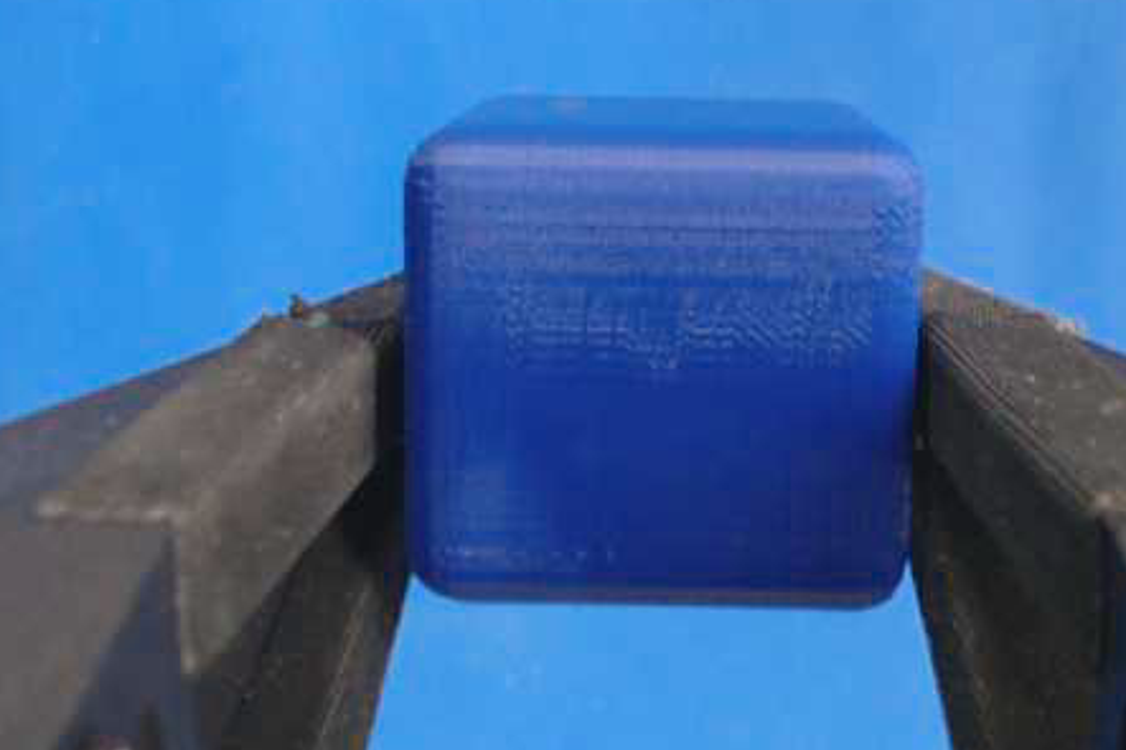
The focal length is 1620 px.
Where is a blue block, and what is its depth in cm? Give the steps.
Pixel: (659, 321)
Opposite edges: (407, 346), (915, 355)
Size in pixels = √((915 - 407)² + (355 - 346)²) = 508 px
Actual size ≈ 4.2 cm
Distance from the camera = focal length · actual size / size in pixels = 1620 · 4.2 / 508 = 13.4 cm
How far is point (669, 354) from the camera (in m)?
0.132
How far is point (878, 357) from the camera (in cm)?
13.2
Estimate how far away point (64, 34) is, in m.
0.384
